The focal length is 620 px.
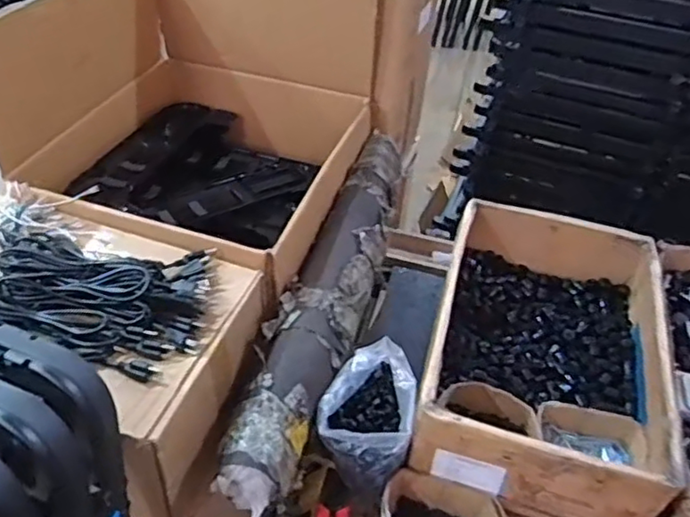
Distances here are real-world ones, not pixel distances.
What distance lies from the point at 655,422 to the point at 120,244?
2.787 feet

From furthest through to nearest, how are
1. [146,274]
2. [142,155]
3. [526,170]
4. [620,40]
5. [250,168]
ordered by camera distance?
[526,170]
[620,40]
[250,168]
[142,155]
[146,274]

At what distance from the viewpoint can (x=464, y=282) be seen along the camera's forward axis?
1246 mm

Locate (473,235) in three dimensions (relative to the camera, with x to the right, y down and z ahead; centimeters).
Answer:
(25.4, -4.6, 127.5)

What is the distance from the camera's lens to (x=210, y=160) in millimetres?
1447

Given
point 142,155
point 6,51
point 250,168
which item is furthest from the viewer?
point 250,168

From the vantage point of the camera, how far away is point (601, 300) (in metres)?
1.233

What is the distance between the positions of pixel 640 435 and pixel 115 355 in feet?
2.566

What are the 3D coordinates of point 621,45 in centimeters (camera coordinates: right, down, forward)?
(72.9, -56.9, 171.7)

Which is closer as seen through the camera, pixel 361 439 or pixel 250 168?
pixel 361 439

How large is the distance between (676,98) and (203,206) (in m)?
1.283

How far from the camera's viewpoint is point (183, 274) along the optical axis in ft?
3.077

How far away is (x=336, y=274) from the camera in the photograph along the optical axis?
103.0 cm

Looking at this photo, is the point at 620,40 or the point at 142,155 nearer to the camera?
the point at 142,155

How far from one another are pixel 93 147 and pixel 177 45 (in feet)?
1.237

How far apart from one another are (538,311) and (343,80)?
2.091 feet

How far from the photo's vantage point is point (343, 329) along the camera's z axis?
99.5 cm

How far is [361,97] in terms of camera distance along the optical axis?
136.5 centimetres

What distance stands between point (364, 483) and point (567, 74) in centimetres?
136.8

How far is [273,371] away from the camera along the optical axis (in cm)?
90.2

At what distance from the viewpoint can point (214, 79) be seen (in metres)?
1.483

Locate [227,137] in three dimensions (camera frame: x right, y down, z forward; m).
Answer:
(-0.287, -0.293, 1.481)
